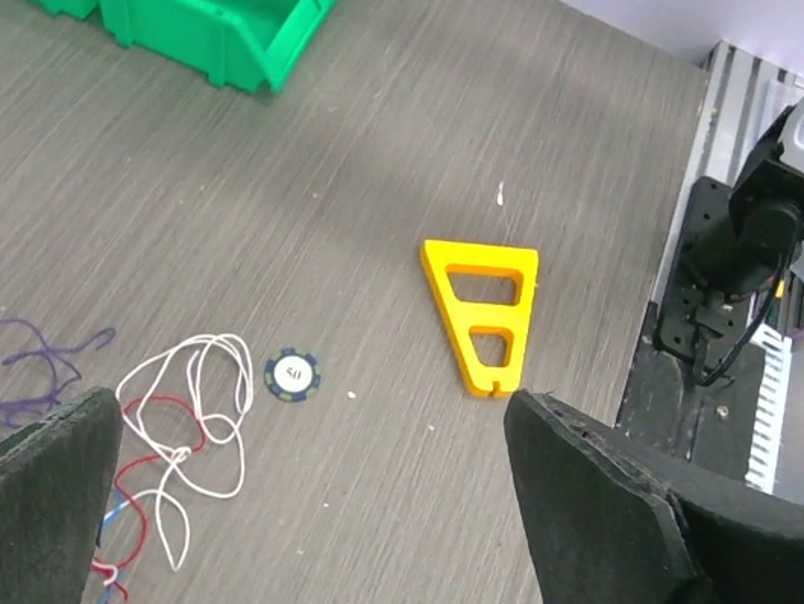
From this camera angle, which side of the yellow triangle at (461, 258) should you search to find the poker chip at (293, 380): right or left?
left
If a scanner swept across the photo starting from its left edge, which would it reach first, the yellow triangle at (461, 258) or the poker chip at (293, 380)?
the poker chip
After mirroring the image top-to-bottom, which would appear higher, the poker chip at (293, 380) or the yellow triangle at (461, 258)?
the poker chip
